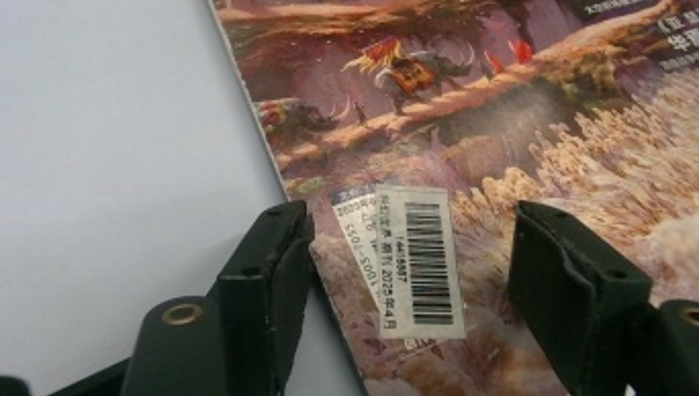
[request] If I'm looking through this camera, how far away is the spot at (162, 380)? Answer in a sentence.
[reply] From the lens, the spot at (162, 380) is about 2.0 in away.
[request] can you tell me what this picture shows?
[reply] a dark two-fingered gripper is held over an illustrated magazine or book cover with a barcode label stuck on it, lying on a pale surface.
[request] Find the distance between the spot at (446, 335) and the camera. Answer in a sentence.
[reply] In camera coordinates, the spot at (446, 335) has a depth of 3.5 in.
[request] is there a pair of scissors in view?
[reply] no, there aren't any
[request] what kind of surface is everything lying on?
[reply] a plain, pale surface
